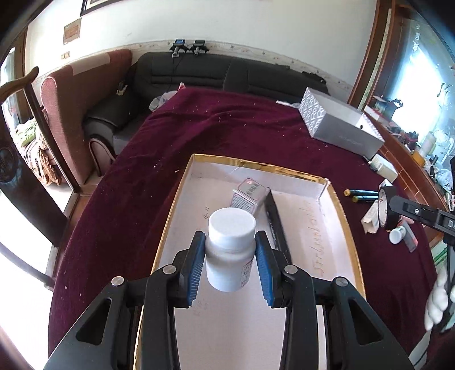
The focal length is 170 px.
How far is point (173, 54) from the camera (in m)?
1.032
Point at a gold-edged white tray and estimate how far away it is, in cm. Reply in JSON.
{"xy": [341, 216], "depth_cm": 20.4}
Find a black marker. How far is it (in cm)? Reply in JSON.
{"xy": [277, 222], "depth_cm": 21.1}
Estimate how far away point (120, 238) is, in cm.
16.6
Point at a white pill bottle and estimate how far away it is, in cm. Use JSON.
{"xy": [229, 250], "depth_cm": 9.6}
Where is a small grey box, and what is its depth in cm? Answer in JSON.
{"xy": [249, 195], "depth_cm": 19.0}
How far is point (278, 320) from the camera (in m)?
0.142
